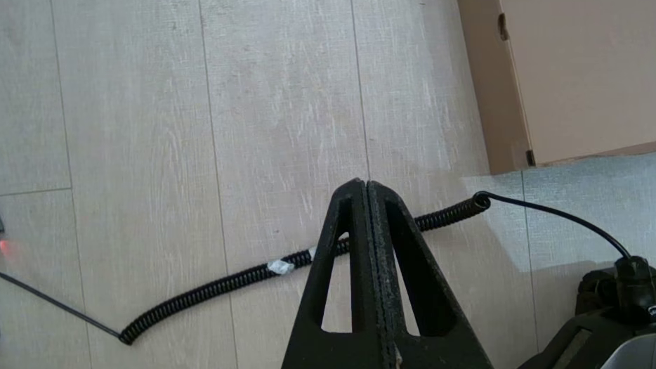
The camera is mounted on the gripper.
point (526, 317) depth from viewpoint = 61.2 cm
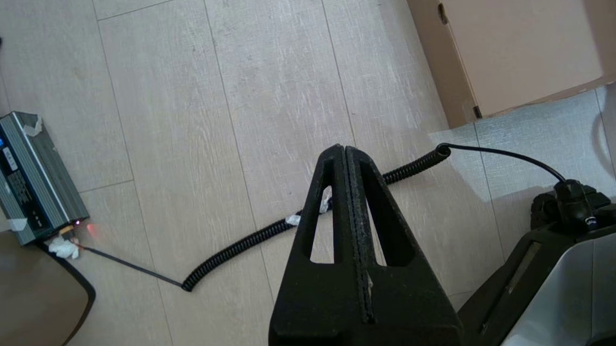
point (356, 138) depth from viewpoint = 62.4 cm
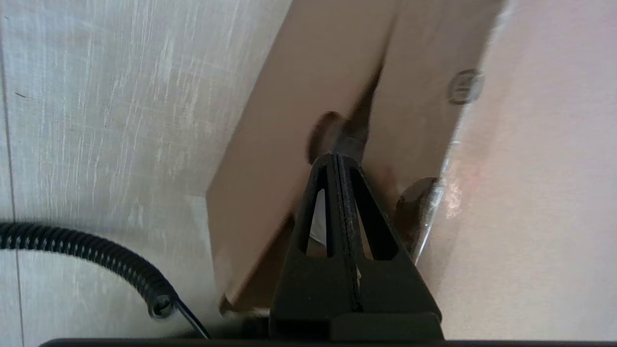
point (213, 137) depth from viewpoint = 29.7 cm
